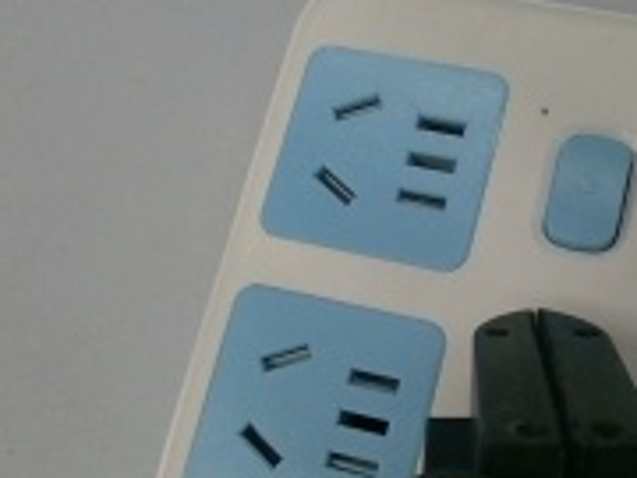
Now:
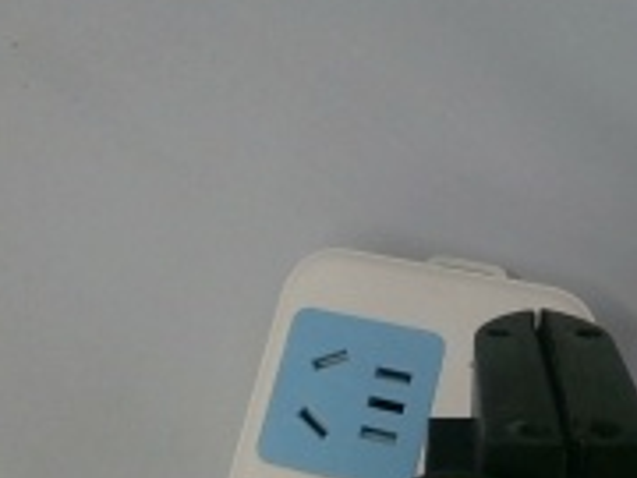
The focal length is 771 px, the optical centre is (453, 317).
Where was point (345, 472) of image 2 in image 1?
[376, 247]
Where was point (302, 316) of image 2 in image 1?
[320, 56]
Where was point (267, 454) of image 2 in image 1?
[273, 226]
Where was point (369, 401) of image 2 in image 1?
[409, 160]
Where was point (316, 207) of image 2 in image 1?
out of view
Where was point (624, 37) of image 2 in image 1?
out of view
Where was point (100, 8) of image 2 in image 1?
out of view
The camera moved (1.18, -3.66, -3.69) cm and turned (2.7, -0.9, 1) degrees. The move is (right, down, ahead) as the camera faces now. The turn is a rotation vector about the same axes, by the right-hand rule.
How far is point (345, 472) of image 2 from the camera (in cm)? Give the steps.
Match in image 1: (376, 247)
Lens distortion: small
Corrected for the turn = (376, 247) rotated by (-2.7, 0.9, -1) degrees = (388, 285)
Shift in y = 285 - 472 = -187 px
Pixels from centre = 285 - 317 = -32 px
Depth = (focal length * move down - pixels from centre * move ahead) / shift = (771 * (-3.66) - (-32) * (-3.69)) / (-187) = (-2821.86 - 118.08) / (-187) = -2939.94 / (-187) = 15.7 cm
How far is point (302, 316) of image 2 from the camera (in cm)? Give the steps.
Match in image 1: (320, 56)
Lens distortion: small
Corrected for the turn = (320, 56) rotated by (-2.7, 0.9, -1) degrees = (330, 99)
Shift in y = 99 - 316 = -217 px
Pixels from centre = 99 - 317 = -218 px
Depth = (focal length * move down - pixels from centre * move ahead) / shift = (771 * (-3.66) - (-218) * (-3.69)) / (-217) = (-2821.86 - 804.42) / (-217) = -3626.28 / (-217) = 16.7 cm
